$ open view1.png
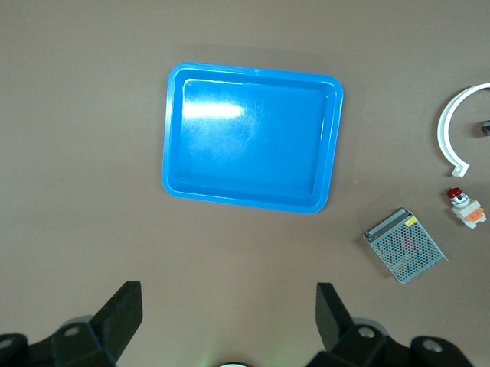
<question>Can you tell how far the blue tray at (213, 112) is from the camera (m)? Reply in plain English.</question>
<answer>I'd say 0.600 m.</answer>
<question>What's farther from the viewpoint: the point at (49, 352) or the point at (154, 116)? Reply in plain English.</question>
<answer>That's the point at (154, 116).</answer>
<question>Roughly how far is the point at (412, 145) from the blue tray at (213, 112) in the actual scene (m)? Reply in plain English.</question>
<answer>I get 0.401 m.</answer>
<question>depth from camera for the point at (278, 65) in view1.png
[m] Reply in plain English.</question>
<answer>Its depth is about 0.576 m.</answer>
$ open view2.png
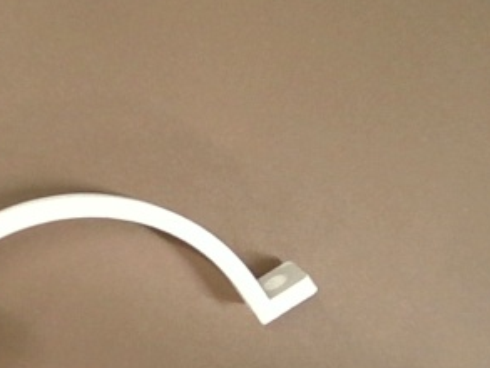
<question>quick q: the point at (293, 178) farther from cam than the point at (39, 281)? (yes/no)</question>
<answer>yes</answer>
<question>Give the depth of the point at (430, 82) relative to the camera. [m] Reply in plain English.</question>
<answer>I'd say 0.289 m.</answer>
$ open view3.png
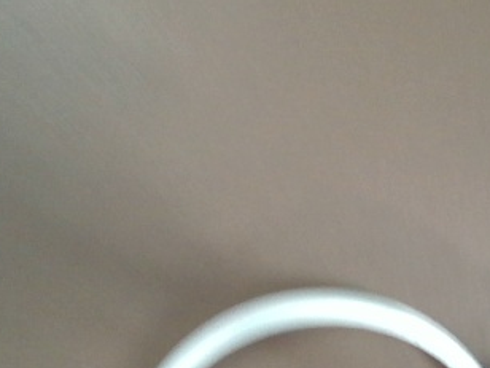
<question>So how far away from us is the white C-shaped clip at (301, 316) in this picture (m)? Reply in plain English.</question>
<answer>0.218 m from the camera.</answer>
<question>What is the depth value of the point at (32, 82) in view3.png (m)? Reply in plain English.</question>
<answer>0.248 m.</answer>
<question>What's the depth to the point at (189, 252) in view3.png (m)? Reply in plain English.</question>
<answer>The depth is 0.241 m.</answer>
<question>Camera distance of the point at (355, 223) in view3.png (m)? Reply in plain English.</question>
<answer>Approximately 0.236 m.</answer>
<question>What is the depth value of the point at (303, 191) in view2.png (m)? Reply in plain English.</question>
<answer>About 0.271 m.</answer>
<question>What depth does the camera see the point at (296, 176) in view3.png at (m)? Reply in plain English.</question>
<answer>About 0.239 m.</answer>
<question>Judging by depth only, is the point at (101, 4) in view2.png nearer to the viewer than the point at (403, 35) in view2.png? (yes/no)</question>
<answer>yes</answer>
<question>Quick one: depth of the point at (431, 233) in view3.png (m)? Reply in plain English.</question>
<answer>The depth is 0.234 m.</answer>
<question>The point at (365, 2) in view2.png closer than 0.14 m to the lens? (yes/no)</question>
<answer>no</answer>
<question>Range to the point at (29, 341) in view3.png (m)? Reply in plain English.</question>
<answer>Around 0.245 m.</answer>
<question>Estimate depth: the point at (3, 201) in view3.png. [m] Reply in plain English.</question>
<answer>Maybe 0.247 m.</answer>
